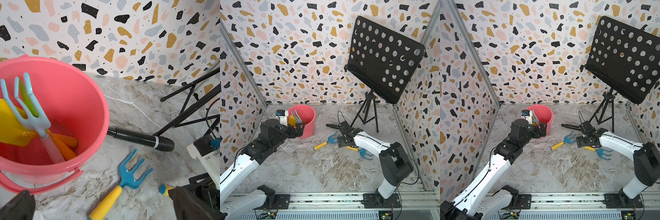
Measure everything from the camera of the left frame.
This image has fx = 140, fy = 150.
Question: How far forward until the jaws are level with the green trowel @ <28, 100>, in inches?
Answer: Roughly 6.6 inches.

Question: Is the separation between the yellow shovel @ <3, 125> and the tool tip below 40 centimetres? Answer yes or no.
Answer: Yes.

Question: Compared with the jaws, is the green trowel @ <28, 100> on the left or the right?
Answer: Left.

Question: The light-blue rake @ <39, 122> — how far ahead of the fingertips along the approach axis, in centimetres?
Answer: Roughly 16.9 centimetres.

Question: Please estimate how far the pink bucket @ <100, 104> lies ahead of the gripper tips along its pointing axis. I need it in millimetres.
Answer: Roughly 186 millimetres.

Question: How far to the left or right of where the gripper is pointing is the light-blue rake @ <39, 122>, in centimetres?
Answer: Left by 12.0 centimetres.

